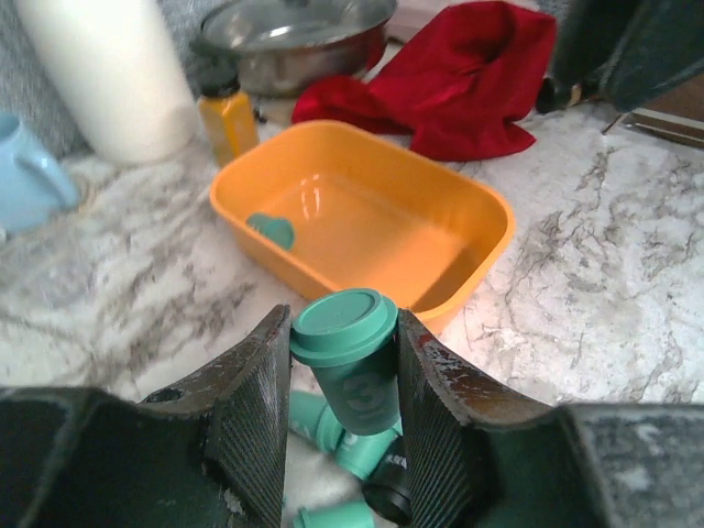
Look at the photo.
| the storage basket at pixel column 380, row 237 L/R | right |
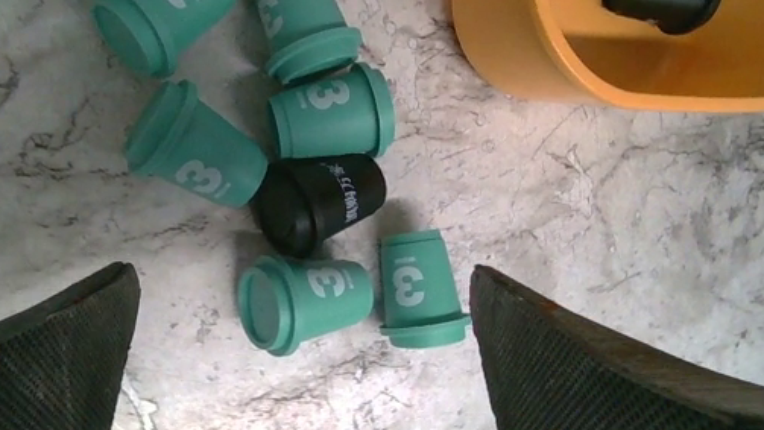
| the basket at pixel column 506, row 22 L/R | right |
